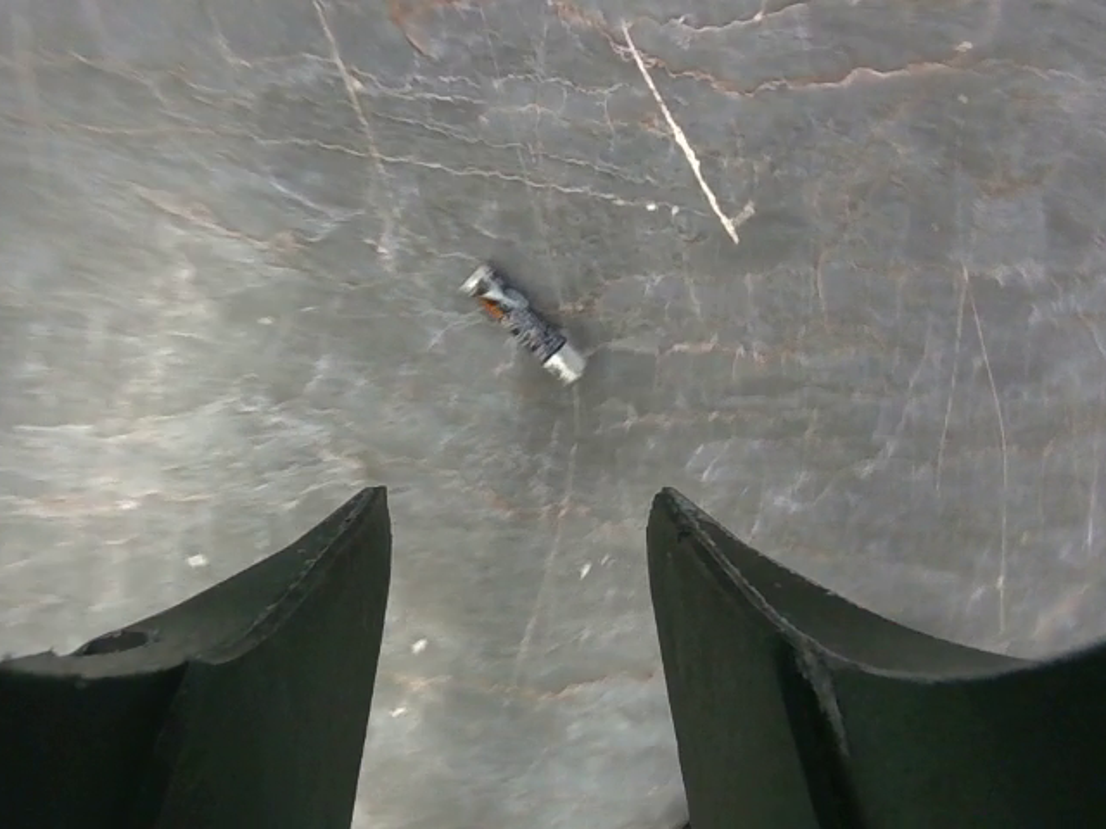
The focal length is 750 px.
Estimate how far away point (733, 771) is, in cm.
8.9
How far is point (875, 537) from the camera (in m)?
0.24
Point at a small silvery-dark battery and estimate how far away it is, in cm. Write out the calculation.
Location: (524, 323)
Edges: (474, 273), (581, 377)
Size in pixels = √((581 − 474)² + (377 − 273)²) = 149 px
Physical size ≈ 4.2 cm
Distance from the camera = focal length × physical size / size in pixels = 750 × 4.2 / 149 = 21.1 cm
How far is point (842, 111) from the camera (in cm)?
21.7
